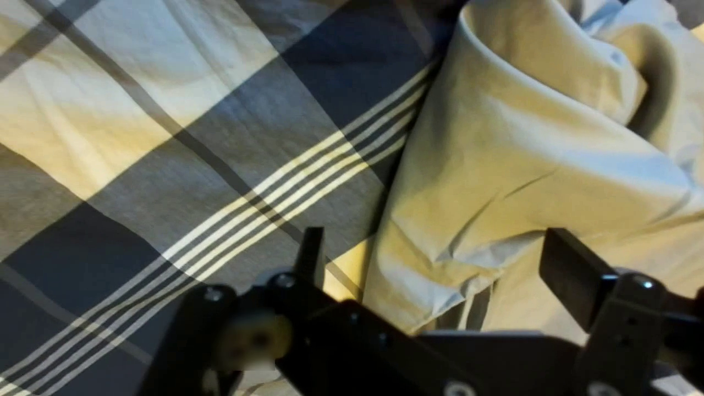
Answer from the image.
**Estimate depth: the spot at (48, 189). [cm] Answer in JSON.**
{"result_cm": 24.5}

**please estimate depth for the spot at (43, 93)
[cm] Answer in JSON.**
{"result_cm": 22.4}

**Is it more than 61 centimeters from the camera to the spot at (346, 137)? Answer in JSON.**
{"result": false}

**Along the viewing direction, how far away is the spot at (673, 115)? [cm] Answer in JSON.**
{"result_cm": 26.1}

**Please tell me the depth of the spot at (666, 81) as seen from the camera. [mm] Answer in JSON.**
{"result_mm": 253}

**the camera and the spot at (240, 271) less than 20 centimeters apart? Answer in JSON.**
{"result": false}

